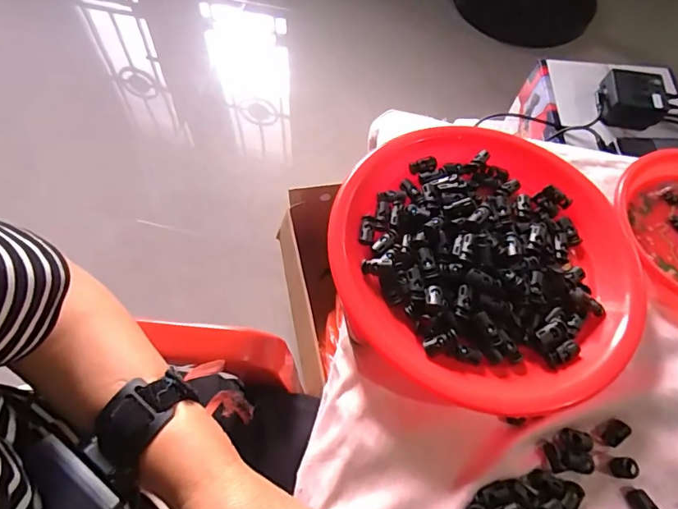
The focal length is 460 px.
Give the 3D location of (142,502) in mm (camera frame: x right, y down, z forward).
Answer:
(-138, 171, 337)

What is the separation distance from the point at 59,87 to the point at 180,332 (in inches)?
72.09

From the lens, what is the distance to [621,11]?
1323 millimetres

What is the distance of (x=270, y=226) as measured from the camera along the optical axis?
37.07 inches

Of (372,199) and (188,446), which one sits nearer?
(188,446)

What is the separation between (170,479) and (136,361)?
0.076m

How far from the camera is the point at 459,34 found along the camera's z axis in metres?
1.356

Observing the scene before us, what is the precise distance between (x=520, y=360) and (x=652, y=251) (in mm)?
182

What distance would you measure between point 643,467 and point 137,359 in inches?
14.65

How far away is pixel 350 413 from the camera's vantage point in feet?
1.210

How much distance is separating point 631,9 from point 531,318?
141.4 centimetres

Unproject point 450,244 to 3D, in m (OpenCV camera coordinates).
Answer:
(0.094, -0.011, 0.395)

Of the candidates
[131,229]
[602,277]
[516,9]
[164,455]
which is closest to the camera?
[164,455]

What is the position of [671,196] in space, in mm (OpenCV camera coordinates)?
(320, -58, 447)

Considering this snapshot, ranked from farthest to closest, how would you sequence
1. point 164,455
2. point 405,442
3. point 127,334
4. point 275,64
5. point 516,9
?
point 275,64 > point 516,9 > point 405,442 > point 127,334 > point 164,455

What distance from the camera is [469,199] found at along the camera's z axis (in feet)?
1.339

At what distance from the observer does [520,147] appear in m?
0.438

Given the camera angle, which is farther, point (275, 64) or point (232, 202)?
point (275, 64)

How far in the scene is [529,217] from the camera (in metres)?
0.424

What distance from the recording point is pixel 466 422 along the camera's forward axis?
0.379 meters

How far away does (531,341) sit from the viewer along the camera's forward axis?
0.374 metres

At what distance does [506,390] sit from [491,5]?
1245 mm
